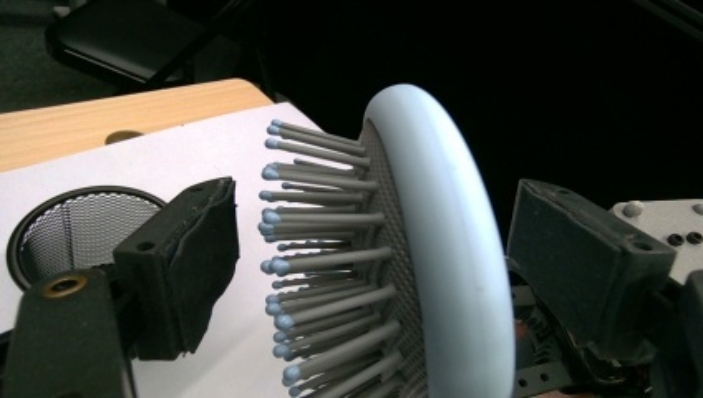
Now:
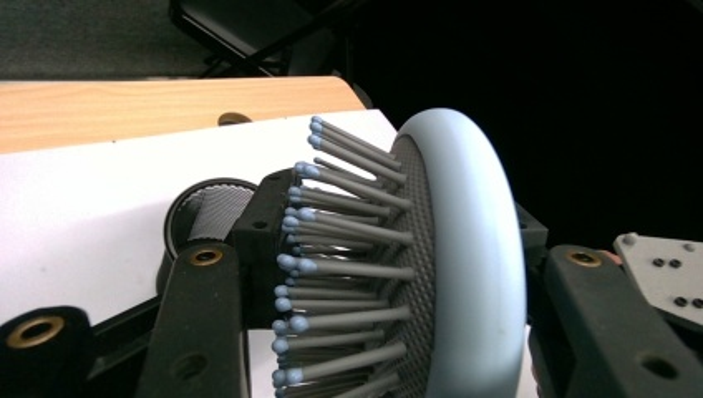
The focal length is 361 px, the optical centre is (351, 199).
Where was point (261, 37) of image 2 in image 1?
[159, 58]
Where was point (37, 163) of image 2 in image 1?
out of view
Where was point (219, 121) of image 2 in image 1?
[106, 142]
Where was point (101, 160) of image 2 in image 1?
out of view
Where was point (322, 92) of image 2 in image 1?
[224, 95]
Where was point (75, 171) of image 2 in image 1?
out of view
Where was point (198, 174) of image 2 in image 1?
hidden
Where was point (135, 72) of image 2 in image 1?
hidden
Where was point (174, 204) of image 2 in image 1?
[20, 224]
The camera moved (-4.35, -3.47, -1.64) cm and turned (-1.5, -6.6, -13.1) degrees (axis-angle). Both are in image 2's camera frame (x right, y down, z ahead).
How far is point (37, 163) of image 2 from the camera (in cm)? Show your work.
In image 1: out of view, so can't triangulate
Estimated depth ≈ 30.3 cm
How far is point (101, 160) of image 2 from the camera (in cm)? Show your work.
In image 1: out of view, so can't triangulate
Estimated depth ≈ 33.1 cm
